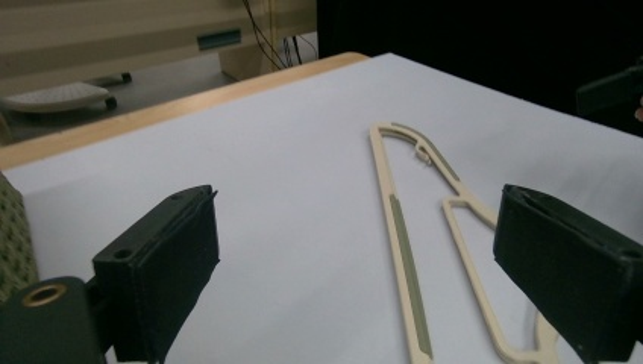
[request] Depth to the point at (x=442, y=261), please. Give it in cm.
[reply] 26.8 cm
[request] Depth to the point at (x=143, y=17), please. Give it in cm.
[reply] 122.7 cm
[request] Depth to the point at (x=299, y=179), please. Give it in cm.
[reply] 34.4 cm
